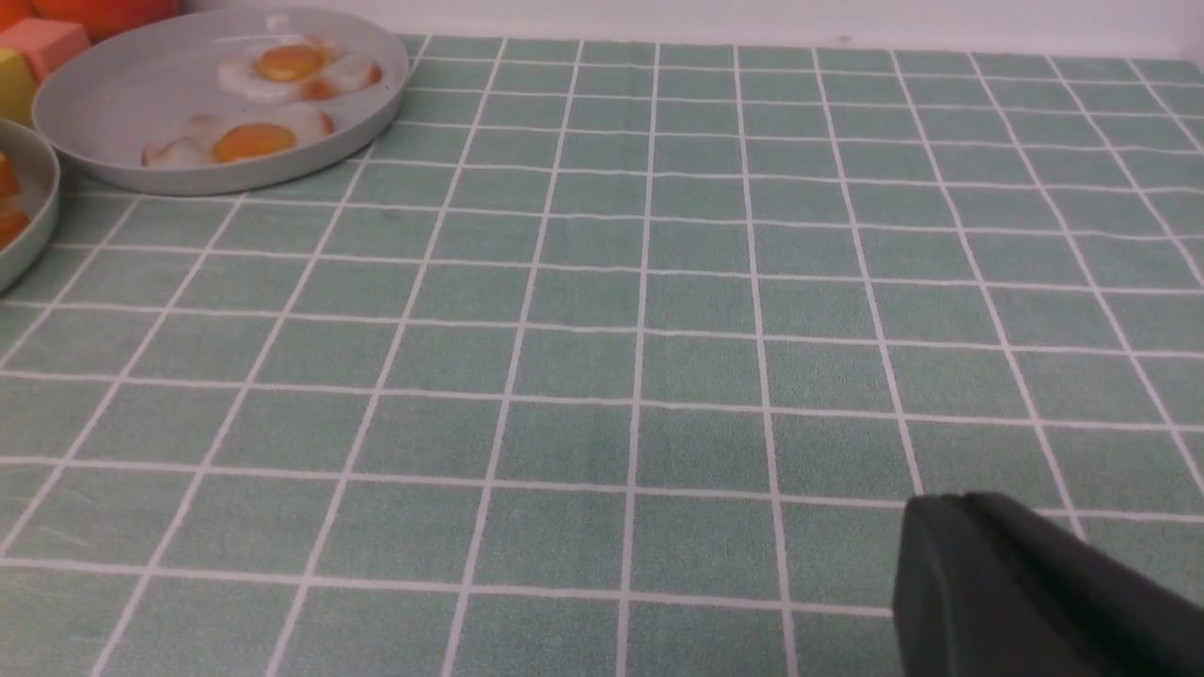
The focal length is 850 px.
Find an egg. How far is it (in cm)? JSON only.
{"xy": [303, 69], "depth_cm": 48.1}
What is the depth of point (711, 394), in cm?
32.3
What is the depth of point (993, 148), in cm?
45.9
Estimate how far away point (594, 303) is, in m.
0.363
